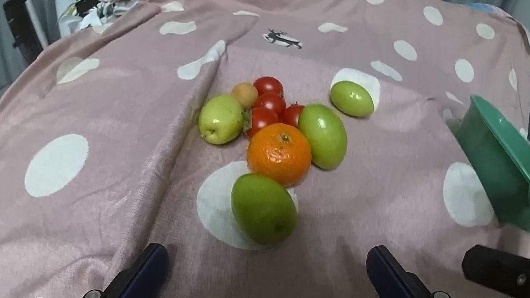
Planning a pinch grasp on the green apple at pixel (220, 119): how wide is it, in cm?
3.3 centimetres
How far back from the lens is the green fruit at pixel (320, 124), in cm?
16.1 centimetres
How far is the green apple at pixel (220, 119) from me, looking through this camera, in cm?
16.2 centimetres
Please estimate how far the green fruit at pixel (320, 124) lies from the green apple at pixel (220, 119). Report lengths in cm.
7.1 centimetres
